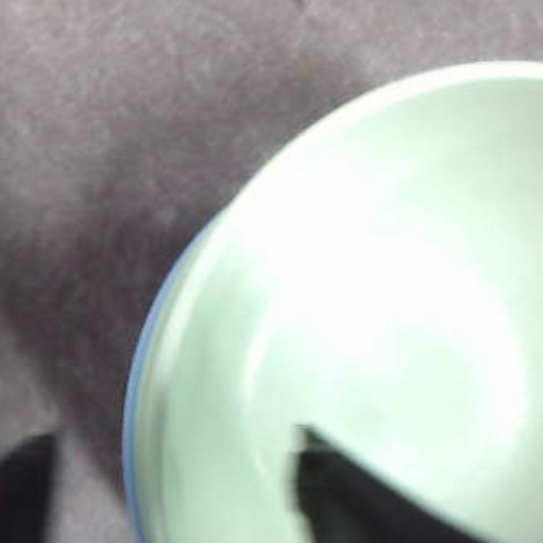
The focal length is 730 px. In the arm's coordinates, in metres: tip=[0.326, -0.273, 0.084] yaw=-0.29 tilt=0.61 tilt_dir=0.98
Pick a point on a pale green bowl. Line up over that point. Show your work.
Pale green bowl: at (444, 284)
Spot straight below the gripper: (169, 452)
Error right in the image ≈ 0.087 m
Error up in the image ≈ 0.047 m
Image right, in the arm's axes = (cos(yaw), sin(yaw)) = (cos(-0.29), sin(-0.29)) = (0.958, -0.286)
Image up, in the arm's axes = (-sin(yaw), cos(yaw)) = (0.286, 0.958)
Move = error right × image right + error up × image up = 0.087 × (0.958, -0.286) + 0.047 × (0.286, 0.958) = (0.097, 0.020) m
New position = tip + move = (0.326, -0.273) + (0.097, 0.020) = (0.423, -0.253) m
Length of the move = √(0.097² + 0.020²) = 0.099 m
Lined up to begin with (within 0.02 m)? 0.099 ≥ 0.02, so no
